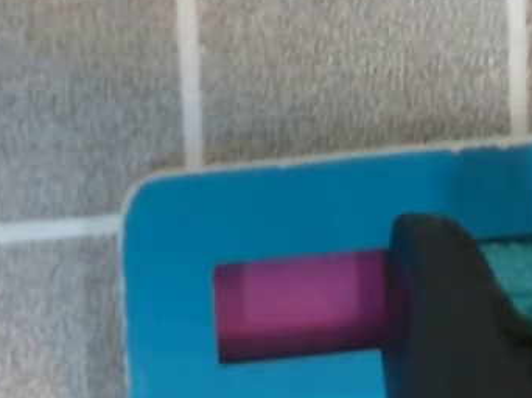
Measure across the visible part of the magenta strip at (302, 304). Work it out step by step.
Actual span ~ 1.4 cm
Opposite edges: (298, 257), (307, 355)
Apparent span = sqrt((307 - 298)**2 + (355 - 257)**2) = 98 px
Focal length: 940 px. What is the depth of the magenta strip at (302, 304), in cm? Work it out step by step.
Distance = focal length * actual span / apparent span = 940 * 1.4 / 98 = 13.4 cm
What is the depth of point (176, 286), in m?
0.127
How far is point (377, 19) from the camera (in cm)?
13.2
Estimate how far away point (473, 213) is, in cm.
12.9
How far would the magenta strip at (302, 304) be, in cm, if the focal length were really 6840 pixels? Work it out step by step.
Distance = focal length * actual span / apparent span = 6840 * 1.4 / 98 = 97.7 cm
